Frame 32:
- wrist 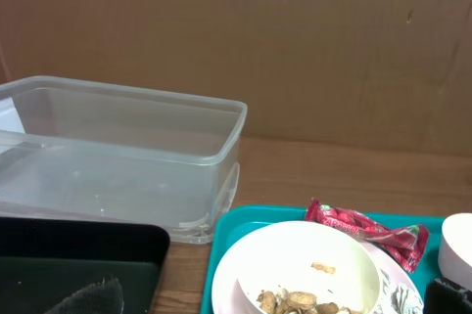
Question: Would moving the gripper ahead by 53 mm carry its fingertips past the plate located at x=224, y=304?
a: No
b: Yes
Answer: a

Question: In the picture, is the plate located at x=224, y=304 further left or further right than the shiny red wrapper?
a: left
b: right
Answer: a

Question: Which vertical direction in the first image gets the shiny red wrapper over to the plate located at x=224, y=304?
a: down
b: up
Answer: a

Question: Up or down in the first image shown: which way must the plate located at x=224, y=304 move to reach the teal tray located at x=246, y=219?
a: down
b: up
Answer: b

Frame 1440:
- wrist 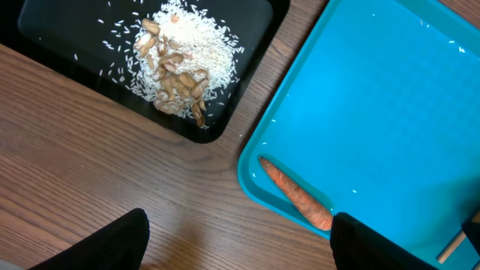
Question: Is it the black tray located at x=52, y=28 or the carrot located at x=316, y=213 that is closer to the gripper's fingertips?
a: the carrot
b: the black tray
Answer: a

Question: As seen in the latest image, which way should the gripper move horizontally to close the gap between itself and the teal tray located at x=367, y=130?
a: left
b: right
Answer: b

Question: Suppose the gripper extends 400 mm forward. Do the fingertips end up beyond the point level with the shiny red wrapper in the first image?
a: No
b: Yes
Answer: b

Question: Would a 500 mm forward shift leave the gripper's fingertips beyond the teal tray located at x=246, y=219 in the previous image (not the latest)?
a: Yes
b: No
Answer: a

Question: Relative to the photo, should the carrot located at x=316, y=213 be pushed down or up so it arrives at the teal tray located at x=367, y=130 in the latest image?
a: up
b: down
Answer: a

